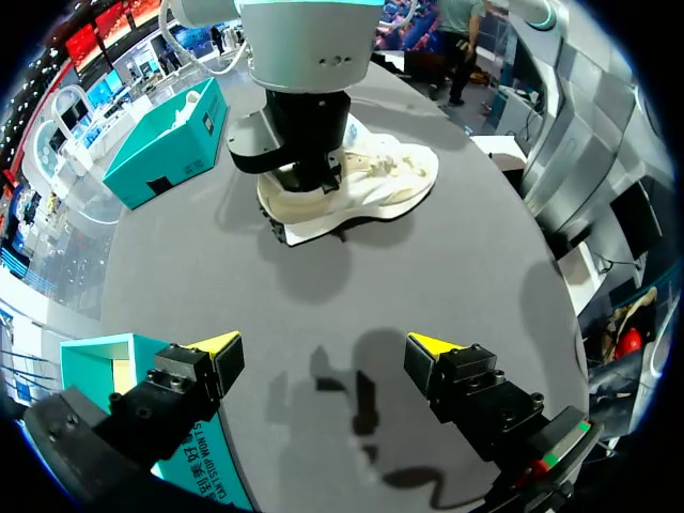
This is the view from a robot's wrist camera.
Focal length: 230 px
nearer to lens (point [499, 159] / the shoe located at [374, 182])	shoe located at [374, 182]
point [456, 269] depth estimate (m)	0.292
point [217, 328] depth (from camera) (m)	0.286
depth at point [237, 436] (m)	0.213
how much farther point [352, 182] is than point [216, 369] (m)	0.194
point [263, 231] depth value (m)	0.351
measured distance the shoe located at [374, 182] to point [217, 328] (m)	0.301
